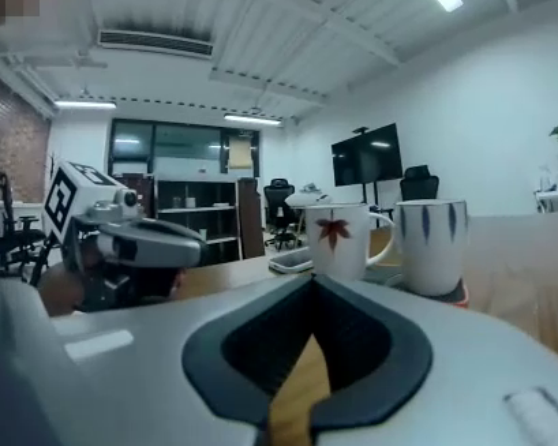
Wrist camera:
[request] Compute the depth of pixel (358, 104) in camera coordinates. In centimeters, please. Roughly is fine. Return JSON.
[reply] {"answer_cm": 296}
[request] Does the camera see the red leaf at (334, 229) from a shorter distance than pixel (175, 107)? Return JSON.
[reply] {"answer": true}
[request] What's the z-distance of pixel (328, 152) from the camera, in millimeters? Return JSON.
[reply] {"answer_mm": 3835}
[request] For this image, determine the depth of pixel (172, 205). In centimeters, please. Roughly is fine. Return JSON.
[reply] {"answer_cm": 187}
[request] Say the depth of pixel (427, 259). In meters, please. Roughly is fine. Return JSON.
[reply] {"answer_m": 0.17}
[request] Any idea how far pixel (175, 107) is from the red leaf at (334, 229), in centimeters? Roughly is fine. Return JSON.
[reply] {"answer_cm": 516}
